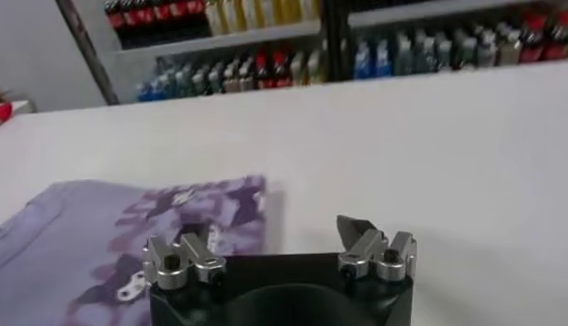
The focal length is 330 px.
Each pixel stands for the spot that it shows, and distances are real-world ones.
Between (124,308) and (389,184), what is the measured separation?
23.9 cm

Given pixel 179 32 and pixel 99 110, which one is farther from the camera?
pixel 179 32

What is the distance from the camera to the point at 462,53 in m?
1.196

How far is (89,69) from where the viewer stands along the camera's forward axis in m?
2.217

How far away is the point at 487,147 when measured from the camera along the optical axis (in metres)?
0.326

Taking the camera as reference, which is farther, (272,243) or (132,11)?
(132,11)

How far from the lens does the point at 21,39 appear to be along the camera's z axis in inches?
86.08

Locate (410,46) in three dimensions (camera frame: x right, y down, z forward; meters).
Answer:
(0.463, -0.425, 1.235)

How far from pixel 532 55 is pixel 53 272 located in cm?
144.5

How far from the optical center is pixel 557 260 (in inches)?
8.42

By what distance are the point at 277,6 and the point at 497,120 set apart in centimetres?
105.2

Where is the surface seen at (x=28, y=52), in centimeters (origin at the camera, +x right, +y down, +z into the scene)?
(-170.6, -73.5, 223.0)

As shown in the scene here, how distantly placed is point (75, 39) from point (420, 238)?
249.1cm

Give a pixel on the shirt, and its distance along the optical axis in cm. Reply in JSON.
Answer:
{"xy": [98, 253], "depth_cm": 29.0}

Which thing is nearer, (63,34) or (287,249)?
(287,249)

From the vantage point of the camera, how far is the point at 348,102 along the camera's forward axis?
1.521 feet

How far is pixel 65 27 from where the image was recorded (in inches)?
82.06

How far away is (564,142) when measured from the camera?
313 millimetres
